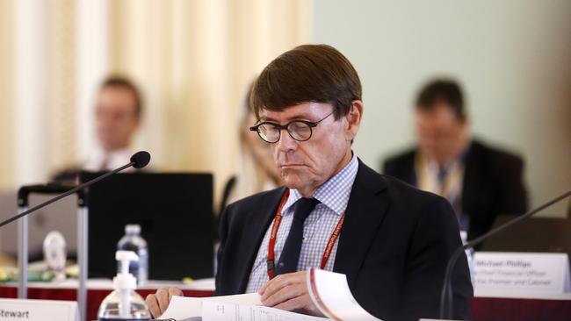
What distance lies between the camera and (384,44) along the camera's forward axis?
39.5 ft

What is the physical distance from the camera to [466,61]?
38.3ft

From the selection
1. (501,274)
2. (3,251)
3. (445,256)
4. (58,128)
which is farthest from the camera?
(58,128)

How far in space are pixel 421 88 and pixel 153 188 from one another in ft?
13.7

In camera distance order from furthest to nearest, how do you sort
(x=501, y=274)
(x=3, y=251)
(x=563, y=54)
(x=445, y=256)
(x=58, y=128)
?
1. (x=58, y=128)
2. (x=563, y=54)
3. (x=3, y=251)
4. (x=501, y=274)
5. (x=445, y=256)

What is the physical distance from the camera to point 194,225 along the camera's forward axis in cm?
778

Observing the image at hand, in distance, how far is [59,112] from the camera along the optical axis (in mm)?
13617

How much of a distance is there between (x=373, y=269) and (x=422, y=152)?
7.10 meters

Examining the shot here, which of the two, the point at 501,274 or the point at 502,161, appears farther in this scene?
the point at 502,161

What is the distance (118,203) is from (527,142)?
4.19 m

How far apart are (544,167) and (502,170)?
266 mm

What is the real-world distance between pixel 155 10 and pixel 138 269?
213 inches

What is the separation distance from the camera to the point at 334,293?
409cm

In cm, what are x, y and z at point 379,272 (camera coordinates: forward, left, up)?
(477, -24, -28)

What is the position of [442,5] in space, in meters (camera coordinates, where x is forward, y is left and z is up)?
(11.80, -0.97, 0.96)

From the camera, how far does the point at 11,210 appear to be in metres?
9.61

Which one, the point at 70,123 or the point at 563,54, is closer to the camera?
the point at 563,54

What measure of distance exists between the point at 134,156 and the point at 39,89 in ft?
28.9

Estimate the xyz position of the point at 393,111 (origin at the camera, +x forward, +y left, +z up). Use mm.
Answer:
(11953, -678, 305)

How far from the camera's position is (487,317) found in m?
6.74

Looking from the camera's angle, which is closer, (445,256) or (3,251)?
(445,256)

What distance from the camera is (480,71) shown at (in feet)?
38.2

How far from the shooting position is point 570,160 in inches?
446
